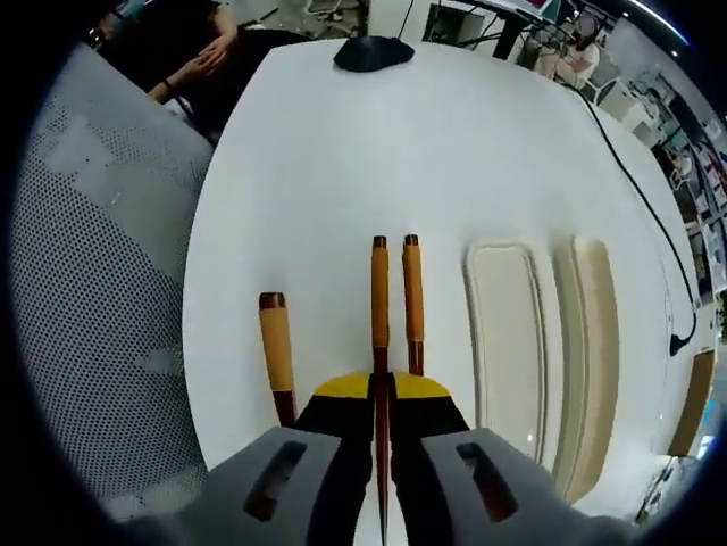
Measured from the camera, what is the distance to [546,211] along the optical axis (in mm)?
161

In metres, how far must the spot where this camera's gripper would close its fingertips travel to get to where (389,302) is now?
0.036

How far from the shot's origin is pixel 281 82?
0.193 meters

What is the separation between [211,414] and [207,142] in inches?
8.92

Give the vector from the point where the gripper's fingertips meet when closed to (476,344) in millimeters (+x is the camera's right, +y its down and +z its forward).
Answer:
(48, -9, 0)

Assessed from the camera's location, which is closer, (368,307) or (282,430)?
(282,430)

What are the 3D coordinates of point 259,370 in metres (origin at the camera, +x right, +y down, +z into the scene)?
(-0.066, 0.060, 0.117)

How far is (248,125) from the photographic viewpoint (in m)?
0.170

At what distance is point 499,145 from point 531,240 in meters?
0.095

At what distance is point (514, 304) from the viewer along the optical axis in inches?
5.33

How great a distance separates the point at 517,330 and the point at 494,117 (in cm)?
20.6

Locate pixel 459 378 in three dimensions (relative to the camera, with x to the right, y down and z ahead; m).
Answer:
(0.048, 0.065, 0.122)

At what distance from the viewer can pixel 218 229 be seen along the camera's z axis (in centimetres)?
13.9

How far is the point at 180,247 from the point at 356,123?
180mm

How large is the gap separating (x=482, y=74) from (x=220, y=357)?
0.410 m

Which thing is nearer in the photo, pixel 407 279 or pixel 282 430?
pixel 282 430

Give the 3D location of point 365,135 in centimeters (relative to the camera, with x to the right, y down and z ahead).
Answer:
(-0.8, -10.1, 16.8)

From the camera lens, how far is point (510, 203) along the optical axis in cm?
15.9

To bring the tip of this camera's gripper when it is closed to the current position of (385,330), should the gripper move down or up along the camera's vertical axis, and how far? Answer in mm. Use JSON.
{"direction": "up", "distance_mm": 21}

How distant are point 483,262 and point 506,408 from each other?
0.319ft

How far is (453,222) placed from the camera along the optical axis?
0.492 feet

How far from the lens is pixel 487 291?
0.449 ft

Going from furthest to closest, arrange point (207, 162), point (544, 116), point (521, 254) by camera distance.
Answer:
point (544, 116), point (207, 162), point (521, 254)

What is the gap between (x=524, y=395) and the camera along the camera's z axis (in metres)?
0.118

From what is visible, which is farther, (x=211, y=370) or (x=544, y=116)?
(x=544, y=116)

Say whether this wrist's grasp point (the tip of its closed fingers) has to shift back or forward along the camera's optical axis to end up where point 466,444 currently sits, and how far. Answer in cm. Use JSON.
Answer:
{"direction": "back", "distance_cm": 7.7}

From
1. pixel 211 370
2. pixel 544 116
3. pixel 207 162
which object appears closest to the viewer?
pixel 211 370
